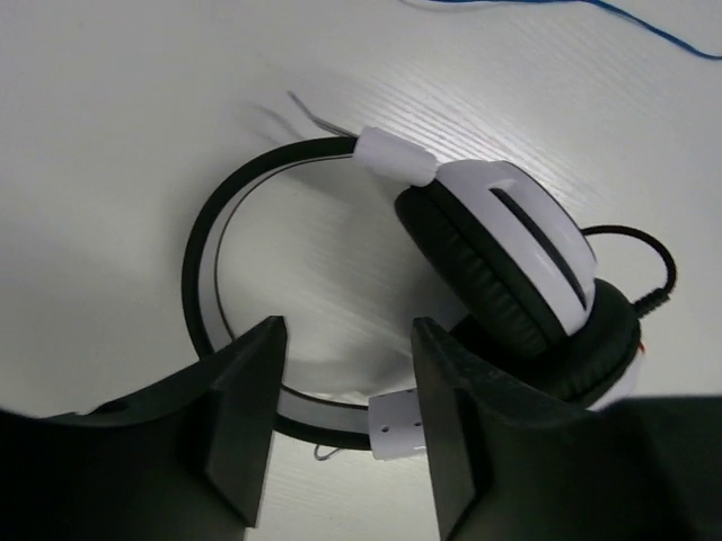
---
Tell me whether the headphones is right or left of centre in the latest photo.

Right

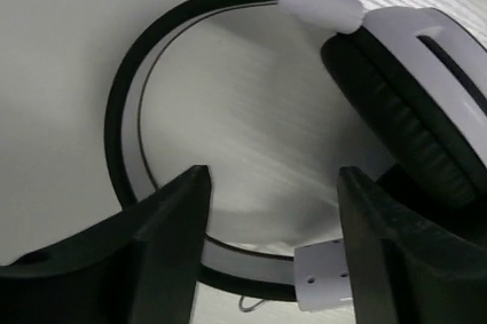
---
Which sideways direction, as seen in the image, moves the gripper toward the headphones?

Right

